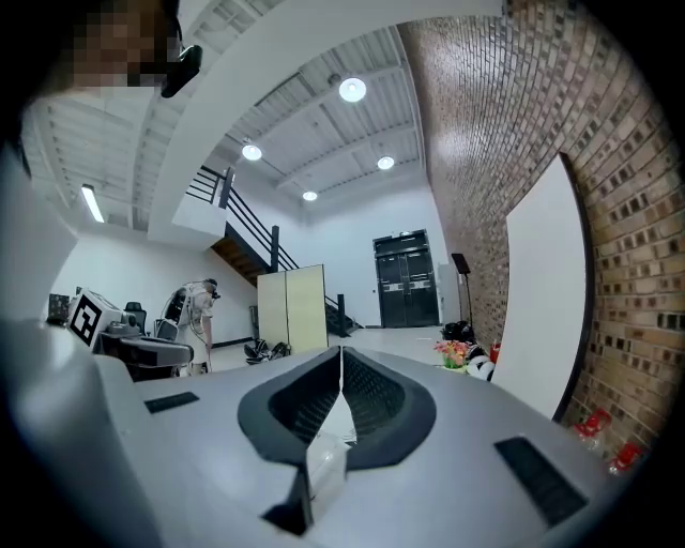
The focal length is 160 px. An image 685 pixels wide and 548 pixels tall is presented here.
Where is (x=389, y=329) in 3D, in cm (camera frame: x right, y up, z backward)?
(157.7, -206.9, -521.1)

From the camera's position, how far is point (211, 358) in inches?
98.65

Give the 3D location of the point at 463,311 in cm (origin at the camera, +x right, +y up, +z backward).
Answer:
(293.8, -104.9, -330.5)

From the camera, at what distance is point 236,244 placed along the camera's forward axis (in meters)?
3.42

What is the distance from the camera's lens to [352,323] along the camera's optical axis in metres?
5.64

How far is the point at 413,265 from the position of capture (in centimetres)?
525.9

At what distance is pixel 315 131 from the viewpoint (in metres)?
3.95

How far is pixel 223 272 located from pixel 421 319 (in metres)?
6.21

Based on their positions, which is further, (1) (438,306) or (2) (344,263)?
(2) (344,263)

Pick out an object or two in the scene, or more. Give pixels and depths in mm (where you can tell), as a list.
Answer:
- standing person (198, 310)
- folding screen (290, 308): 3064 mm

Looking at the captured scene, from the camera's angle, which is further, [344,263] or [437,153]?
[344,263]

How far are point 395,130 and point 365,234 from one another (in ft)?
12.28

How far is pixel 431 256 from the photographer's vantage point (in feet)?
16.37

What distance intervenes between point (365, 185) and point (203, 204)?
18.251ft

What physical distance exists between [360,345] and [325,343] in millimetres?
1482

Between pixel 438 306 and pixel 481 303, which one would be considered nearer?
pixel 481 303

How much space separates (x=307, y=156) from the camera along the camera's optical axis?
4.91 metres

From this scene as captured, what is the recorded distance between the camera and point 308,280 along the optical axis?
9.750 ft
